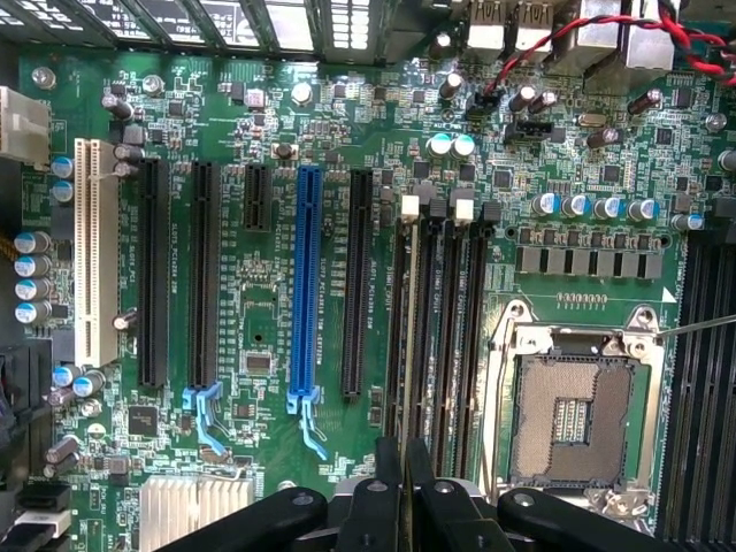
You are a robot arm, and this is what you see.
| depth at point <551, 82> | 7.3in |
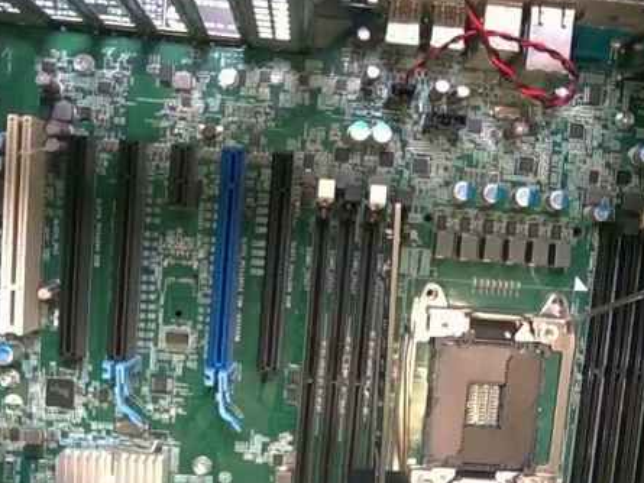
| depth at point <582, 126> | 9.8in |
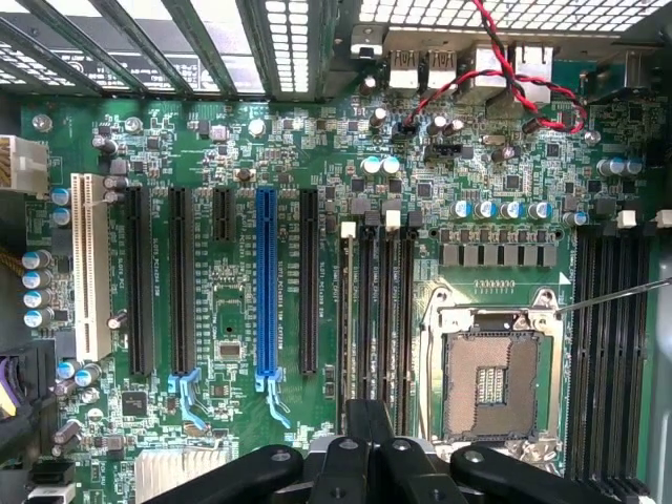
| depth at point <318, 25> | 5.1in |
